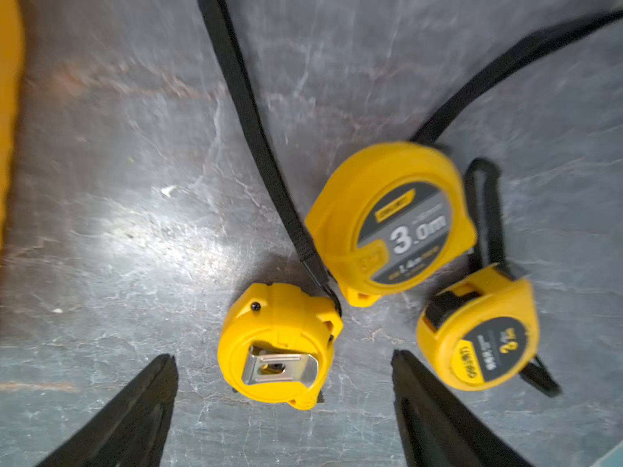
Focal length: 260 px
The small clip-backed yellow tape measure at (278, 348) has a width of 5.6 cm.
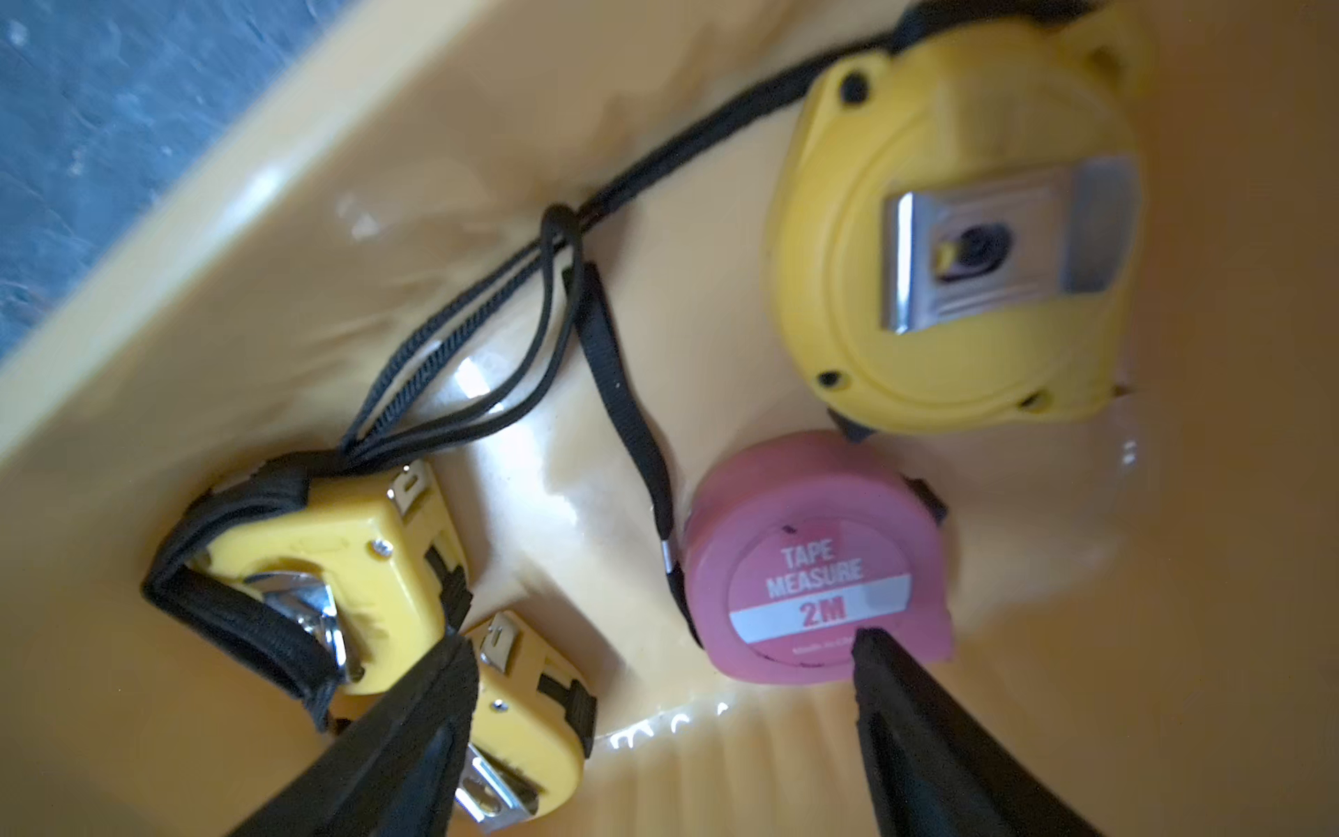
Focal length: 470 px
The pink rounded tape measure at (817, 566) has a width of 5.7 cm.
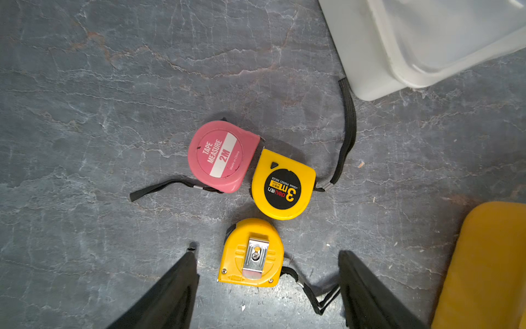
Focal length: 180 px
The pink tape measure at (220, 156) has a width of 5.6 cm.
